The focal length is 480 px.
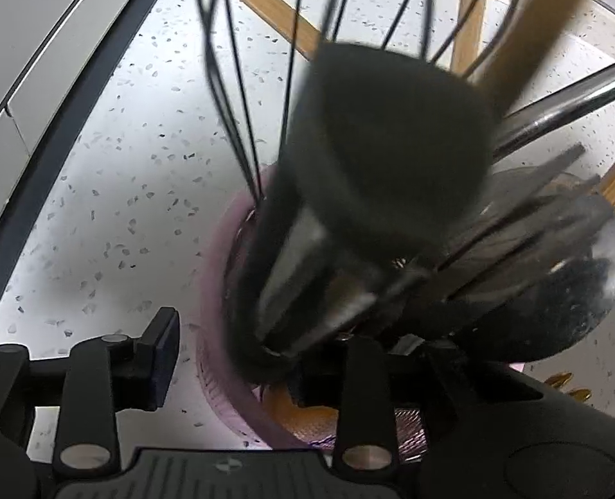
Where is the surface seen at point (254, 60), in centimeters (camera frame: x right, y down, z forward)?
(-2.9, -10.9, 26.0)

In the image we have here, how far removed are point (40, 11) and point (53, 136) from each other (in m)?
0.078

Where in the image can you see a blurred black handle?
(387, 135)

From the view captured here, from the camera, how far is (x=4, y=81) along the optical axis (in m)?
0.137

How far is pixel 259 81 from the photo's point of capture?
0.255 m

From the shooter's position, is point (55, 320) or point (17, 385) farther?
point (55, 320)

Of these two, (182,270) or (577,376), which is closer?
(182,270)

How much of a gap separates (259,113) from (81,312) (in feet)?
0.450

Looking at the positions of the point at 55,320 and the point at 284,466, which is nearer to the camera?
the point at 284,466

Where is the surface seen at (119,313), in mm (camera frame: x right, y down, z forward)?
(-79, 29, 192)

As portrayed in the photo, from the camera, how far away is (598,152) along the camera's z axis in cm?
31.5

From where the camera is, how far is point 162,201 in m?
0.215

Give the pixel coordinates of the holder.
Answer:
[220,385]

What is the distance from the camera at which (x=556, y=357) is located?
9.49 inches

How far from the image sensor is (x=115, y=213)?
0.207 meters

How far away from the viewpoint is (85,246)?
19.8cm

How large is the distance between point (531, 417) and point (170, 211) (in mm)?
181

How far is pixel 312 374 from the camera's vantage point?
0.100 meters
